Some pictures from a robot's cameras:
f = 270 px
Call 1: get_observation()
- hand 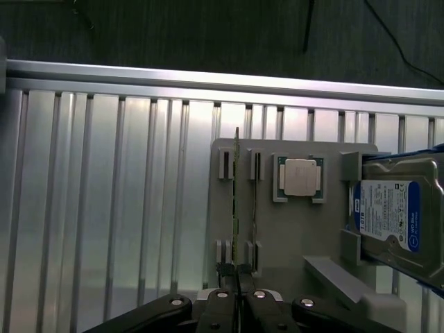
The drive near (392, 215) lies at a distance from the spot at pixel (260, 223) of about 5 inches.
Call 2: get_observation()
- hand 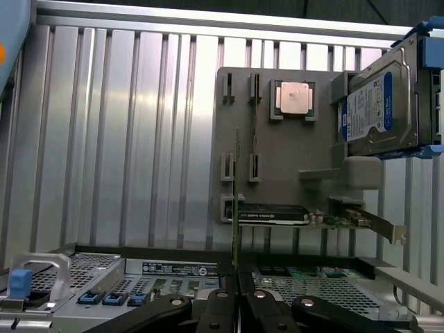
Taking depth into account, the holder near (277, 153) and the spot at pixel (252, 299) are 11 inches apart.
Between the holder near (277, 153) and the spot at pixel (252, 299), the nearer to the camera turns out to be the spot at pixel (252, 299).
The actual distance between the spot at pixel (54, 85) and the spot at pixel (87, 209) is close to 7 inches.
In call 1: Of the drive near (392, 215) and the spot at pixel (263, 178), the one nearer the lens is the drive near (392, 215).
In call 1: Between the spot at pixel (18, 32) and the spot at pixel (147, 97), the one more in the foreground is the spot at pixel (147, 97).
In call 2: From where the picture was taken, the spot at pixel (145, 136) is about 15 inches away.
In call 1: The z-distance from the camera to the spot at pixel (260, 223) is 13 inches.
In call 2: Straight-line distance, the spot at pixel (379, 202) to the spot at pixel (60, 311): 16 inches.
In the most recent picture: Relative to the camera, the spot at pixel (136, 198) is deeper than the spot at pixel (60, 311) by 6 inches.
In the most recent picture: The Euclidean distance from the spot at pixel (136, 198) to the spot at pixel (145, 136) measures 3 inches.
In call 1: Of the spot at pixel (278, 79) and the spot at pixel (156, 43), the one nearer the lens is the spot at pixel (278, 79).
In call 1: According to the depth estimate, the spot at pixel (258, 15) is 48 inches from the camera.
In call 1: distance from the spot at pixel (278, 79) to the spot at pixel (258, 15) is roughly 41 inches
